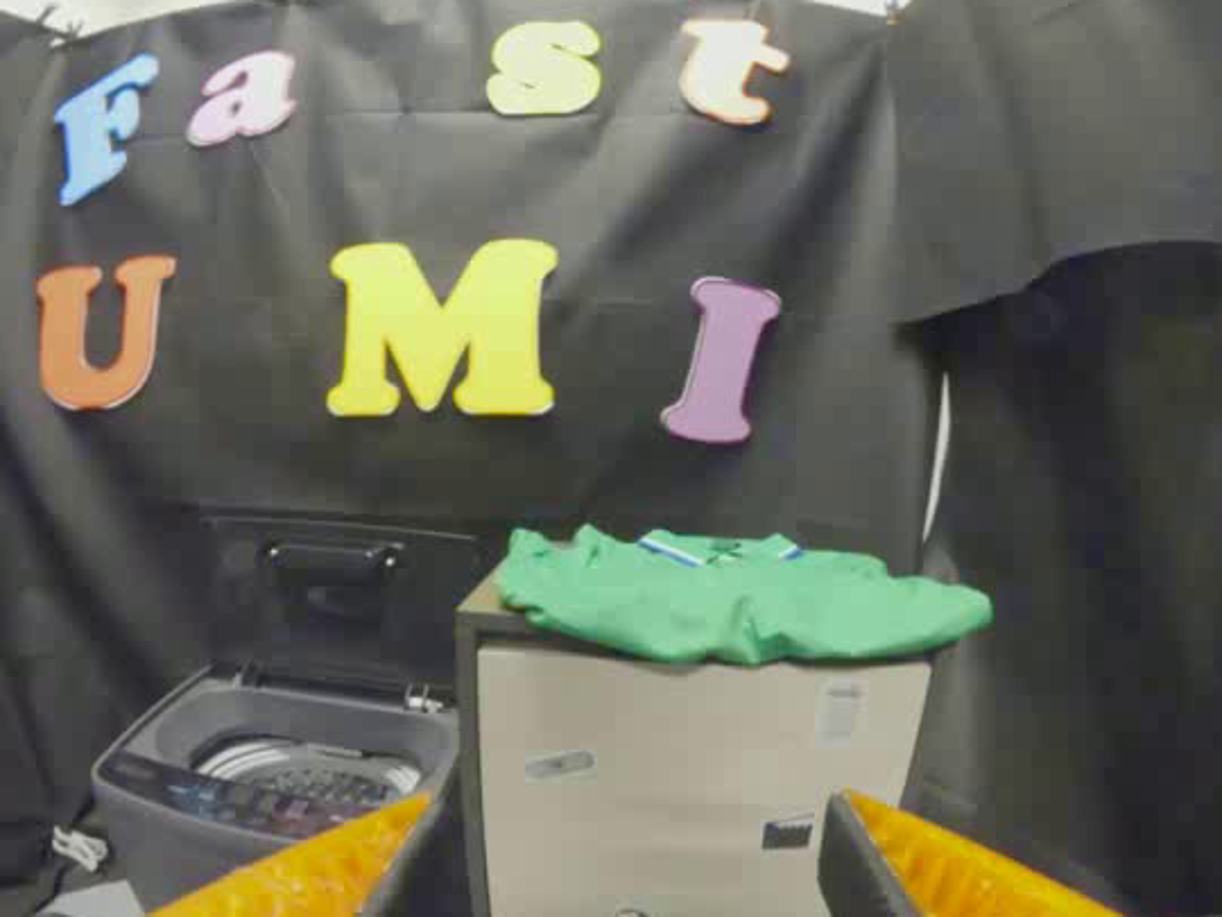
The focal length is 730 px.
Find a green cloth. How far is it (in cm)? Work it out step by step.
Position in the image: (668, 596)
Endpoints: (500, 588), (991, 611)
Apparent span = sqrt((991 - 500)**2 + (611 - 588)**2) = 492 px
Real span ~ 40.1 cm
Depth = focal length * real span / apparent span = 730 * 40.1 / 492 = 59.5 cm
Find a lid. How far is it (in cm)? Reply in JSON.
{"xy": [336, 589], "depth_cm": 112.6}
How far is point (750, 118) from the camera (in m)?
1.064
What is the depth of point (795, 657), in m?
0.544
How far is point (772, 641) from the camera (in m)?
0.531
